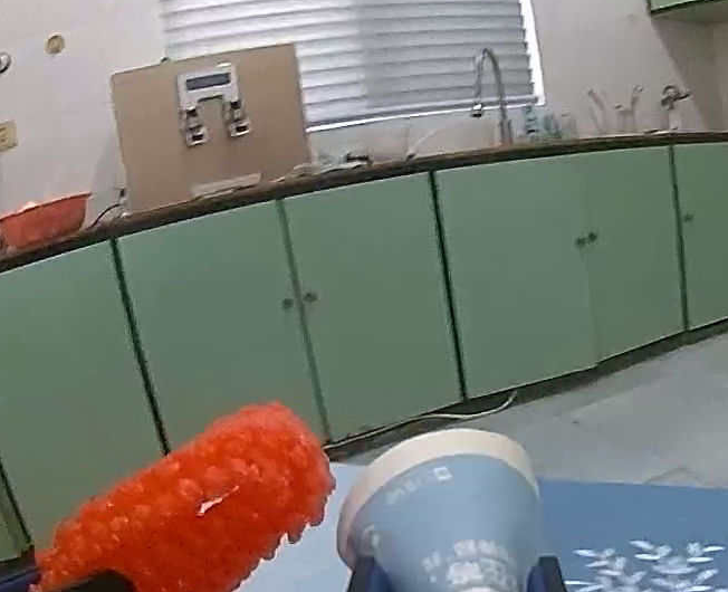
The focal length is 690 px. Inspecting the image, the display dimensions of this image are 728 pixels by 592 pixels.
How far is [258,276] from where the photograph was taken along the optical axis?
1772 millimetres

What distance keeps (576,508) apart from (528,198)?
64.08 inches

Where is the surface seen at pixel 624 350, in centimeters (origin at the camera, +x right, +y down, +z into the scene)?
(87.3, 16.8, 219.0)

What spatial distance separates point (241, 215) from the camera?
1738 mm

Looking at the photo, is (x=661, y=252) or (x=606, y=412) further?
(x=661, y=252)

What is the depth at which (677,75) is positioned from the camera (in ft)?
9.205

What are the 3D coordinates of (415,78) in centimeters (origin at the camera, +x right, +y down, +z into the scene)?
(16.9, -79.5, 241.6)

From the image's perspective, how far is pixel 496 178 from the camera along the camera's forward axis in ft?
6.424

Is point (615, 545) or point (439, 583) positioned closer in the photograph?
point (439, 583)

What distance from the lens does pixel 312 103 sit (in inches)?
90.63

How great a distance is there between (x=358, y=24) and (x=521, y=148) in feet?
2.617

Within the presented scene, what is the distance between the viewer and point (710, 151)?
2.251 metres

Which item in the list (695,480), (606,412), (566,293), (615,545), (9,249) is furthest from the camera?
(566,293)

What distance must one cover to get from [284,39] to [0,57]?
961 mm

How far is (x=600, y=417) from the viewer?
184.3 centimetres

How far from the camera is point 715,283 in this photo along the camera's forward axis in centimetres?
232.4

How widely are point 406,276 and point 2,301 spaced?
107.2 centimetres

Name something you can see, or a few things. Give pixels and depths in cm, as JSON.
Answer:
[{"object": "cup", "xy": [456, 564], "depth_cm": 10.4}]
